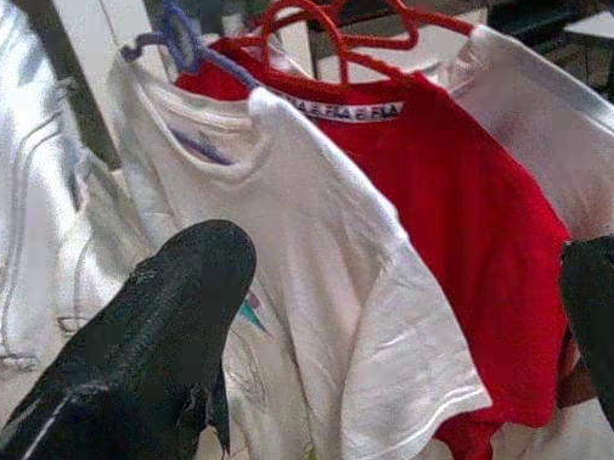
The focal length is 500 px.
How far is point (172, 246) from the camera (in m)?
0.084
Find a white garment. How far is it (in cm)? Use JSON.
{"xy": [348, 296], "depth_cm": 31.7}
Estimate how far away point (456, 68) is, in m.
0.330
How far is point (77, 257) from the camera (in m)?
0.205
